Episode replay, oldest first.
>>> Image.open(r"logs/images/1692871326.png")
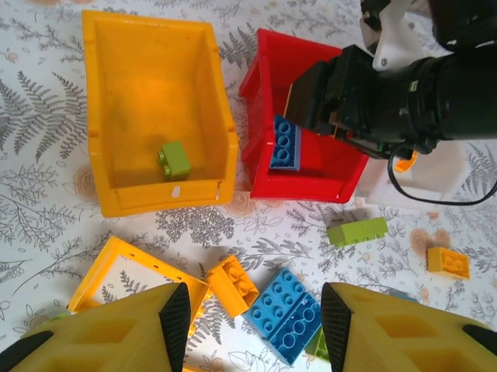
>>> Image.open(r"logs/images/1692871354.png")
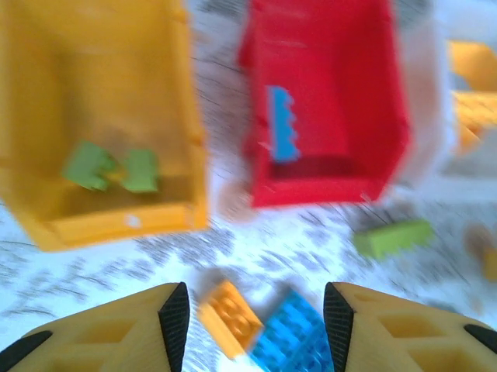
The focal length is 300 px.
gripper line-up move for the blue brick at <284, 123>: Right by 2.6 cm and up by 0.8 cm.
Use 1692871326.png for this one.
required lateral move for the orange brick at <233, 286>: Left.
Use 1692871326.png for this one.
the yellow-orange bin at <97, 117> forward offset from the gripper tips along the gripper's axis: 16.9 cm.
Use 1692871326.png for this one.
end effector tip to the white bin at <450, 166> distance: 38.9 cm.
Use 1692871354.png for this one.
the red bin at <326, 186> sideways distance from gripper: Right by 5.9 cm.
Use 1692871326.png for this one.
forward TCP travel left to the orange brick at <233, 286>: 13.6 cm.
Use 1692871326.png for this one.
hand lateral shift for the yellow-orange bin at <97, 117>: Left by 12.5 cm.
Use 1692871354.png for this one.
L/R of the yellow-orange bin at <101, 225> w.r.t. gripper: Left.
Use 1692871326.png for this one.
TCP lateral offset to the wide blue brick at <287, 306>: Right by 3.3 cm.
